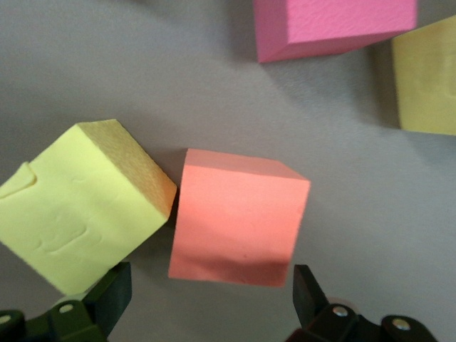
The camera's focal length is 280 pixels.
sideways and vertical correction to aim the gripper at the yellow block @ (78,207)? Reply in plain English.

5.5 cm to the left and 5.2 cm up in the gripper's own frame.

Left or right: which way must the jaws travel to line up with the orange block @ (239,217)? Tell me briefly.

My answer: right.

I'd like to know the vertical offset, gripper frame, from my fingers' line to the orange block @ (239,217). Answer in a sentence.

Move 4.4 cm up.

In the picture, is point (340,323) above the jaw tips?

No.

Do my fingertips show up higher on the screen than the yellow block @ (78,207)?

No.

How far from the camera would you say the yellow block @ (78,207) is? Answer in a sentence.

The depth is 11.8 cm.

